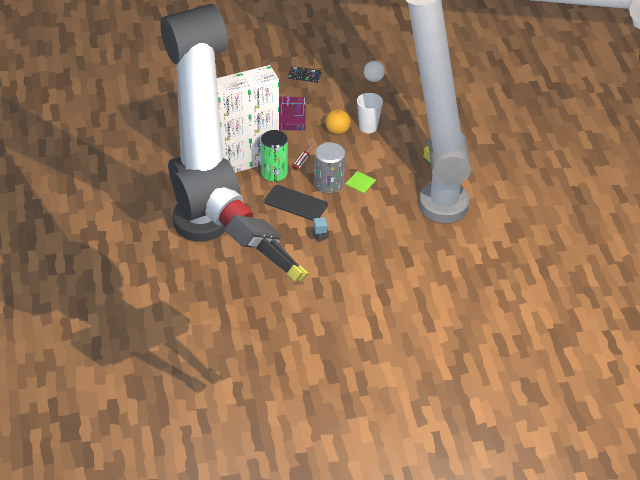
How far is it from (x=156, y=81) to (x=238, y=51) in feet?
0.84

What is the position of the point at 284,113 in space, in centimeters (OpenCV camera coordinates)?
(-9.3, -33.2, 358.1)

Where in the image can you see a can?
[329, 167]

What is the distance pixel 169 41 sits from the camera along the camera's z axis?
2.88m

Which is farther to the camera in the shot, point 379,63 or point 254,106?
point 379,63

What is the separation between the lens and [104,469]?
2816 millimetres

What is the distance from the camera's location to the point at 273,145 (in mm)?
3343

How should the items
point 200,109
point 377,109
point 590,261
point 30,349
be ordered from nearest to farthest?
1. point 200,109
2. point 30,349
3. point 590,261
4. point 377,109

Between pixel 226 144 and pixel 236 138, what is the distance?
2.9 centimetres

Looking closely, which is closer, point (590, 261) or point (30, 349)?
point (30, 349)

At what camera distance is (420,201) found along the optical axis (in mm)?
3350

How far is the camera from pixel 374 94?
3.54 metres

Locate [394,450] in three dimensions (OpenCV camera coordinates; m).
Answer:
(0.156, 0.442, 2.865)

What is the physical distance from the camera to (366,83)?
371.0 cm

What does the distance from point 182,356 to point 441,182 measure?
0.75m

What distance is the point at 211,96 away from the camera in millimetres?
2844

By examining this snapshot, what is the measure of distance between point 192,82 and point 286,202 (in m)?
0.61

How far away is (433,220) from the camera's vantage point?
3338 millimetres
